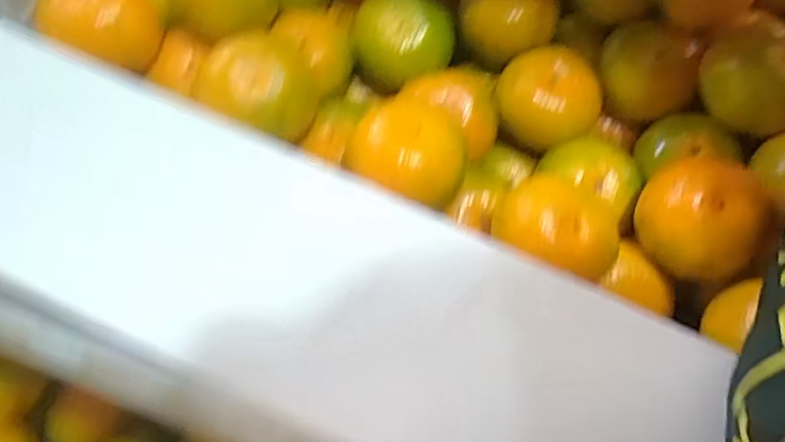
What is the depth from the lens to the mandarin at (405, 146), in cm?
36.4
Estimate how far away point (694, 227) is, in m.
0.332
